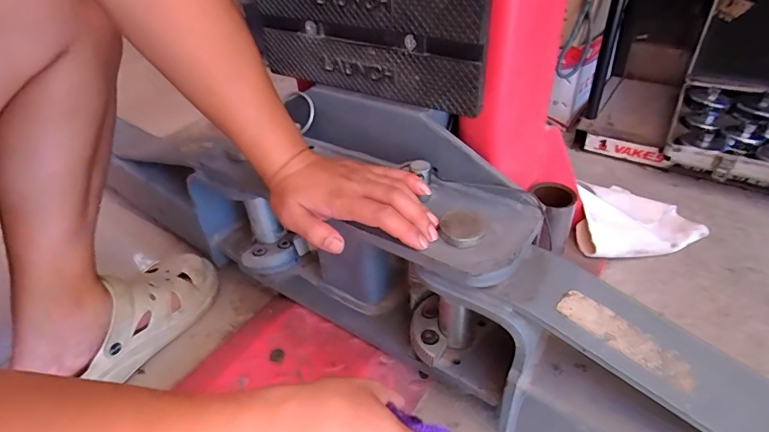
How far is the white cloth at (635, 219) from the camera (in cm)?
73.9
